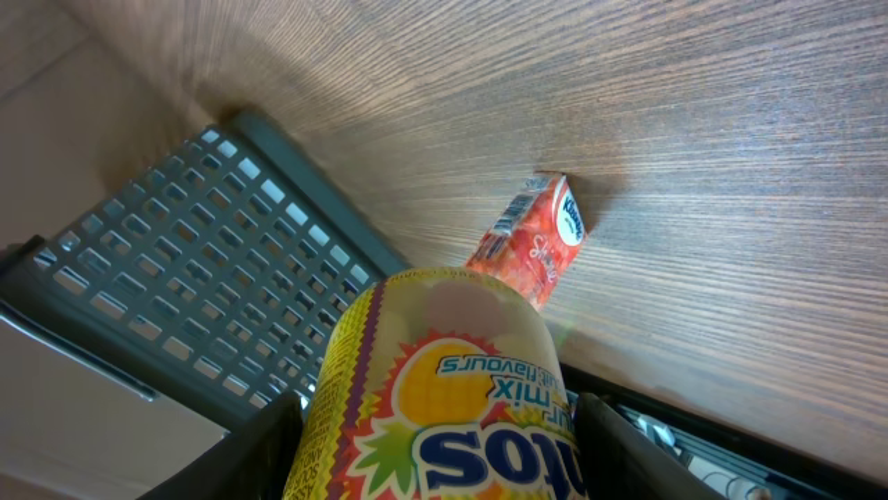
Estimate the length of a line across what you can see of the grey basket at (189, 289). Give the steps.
True span ~ 27.6 cm
Edge pixels: (111, 374), (318, 177)
Span in pixels = sqrt((318 - 111)**2 + (374 - 177)**2) = 286 px
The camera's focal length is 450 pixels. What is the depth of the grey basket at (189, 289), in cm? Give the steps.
Distance = focal length * true span / span in pixels = 450 * 27.6 / 286 = 43.4 cm
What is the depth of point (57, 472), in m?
0.710
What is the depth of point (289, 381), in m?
0.509
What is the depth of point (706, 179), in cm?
18.7
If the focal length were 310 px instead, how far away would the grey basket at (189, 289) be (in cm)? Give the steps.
Distance = focal length * true span / span in pixels = 310 * 27.6 / 286 = 29.9 cm
